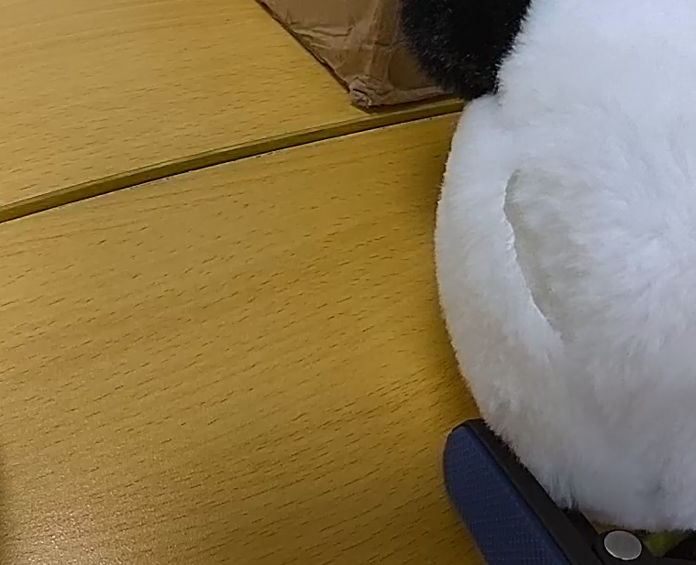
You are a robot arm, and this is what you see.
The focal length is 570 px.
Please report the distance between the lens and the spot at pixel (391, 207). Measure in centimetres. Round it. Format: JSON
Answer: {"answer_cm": 16}
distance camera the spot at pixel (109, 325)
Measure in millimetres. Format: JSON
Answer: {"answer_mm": 123}
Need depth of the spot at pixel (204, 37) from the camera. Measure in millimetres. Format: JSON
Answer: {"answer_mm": 194}
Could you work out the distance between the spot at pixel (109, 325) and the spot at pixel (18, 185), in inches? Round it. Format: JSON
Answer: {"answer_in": 2}
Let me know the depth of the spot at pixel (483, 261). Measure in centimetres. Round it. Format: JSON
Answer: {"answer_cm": 10}
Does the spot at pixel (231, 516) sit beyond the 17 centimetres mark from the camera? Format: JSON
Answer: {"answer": false}
